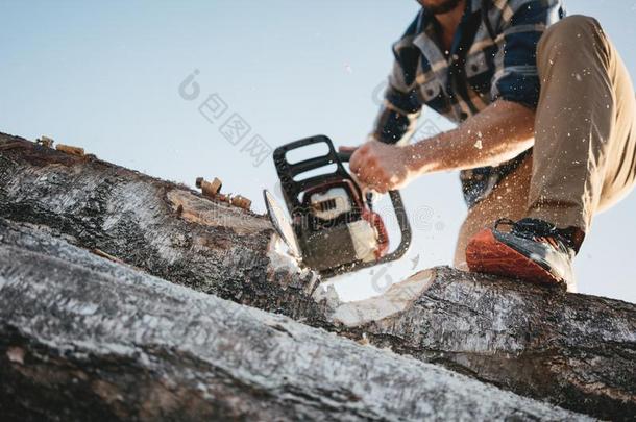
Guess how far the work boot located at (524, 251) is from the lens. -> ~50.8 inches
